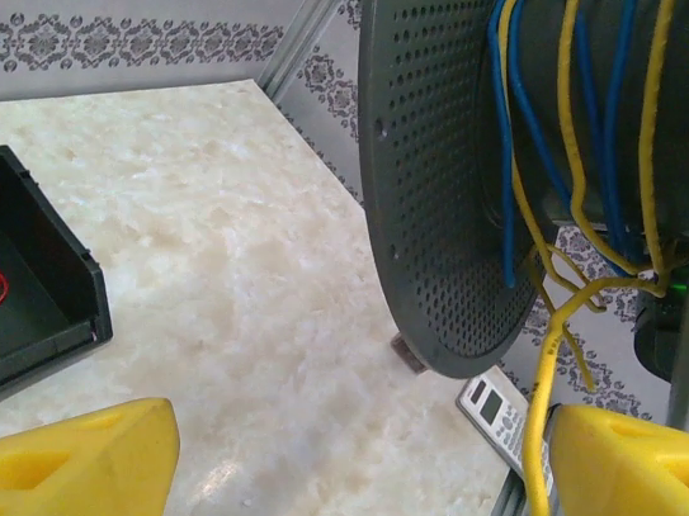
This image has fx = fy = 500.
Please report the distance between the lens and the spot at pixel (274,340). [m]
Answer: Around 0.564 meters.
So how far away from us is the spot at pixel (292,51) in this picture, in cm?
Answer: Maybe 82.3 centimeters.
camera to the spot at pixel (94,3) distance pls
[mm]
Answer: Around 528 millimeters.
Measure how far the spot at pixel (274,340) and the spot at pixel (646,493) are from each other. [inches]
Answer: It comes to 20.3 inches.
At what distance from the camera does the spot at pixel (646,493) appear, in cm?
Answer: The camera is 6.5 centimeters from the spot at pixel (646,493).
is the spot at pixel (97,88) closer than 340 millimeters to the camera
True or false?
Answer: False.
